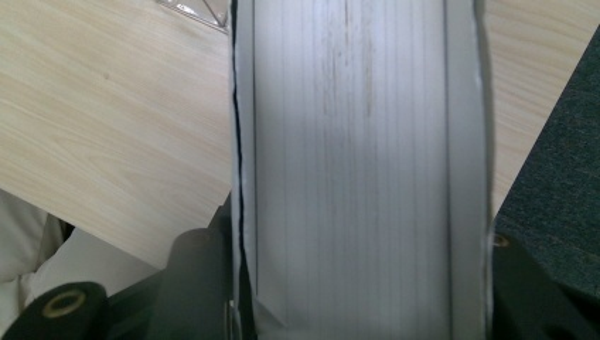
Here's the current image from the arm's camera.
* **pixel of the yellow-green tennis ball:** not in frame
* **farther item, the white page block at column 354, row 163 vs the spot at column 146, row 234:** the spot at column 146, row 234
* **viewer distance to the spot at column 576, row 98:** 36.0 in
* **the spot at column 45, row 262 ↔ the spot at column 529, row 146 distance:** 24.4 in
